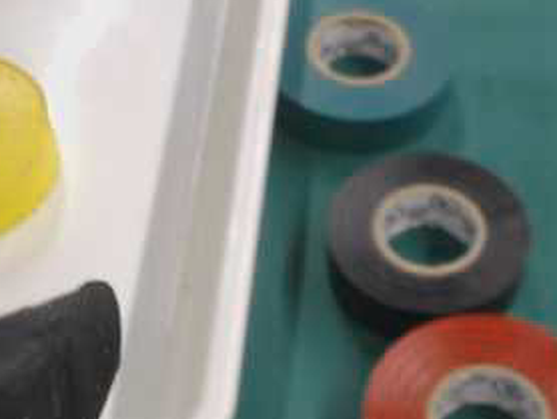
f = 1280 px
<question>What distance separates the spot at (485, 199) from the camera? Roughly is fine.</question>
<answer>42 cm</answer>
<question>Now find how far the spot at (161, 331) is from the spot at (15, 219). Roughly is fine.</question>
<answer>7 cm</answer>
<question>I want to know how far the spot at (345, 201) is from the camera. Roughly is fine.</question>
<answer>42 cm</answer>
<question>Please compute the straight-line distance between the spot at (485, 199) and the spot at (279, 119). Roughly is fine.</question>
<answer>8 cm</answer>
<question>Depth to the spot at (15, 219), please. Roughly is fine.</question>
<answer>43 cm</answer>
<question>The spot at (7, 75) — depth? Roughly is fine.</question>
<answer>45 cm</answer>
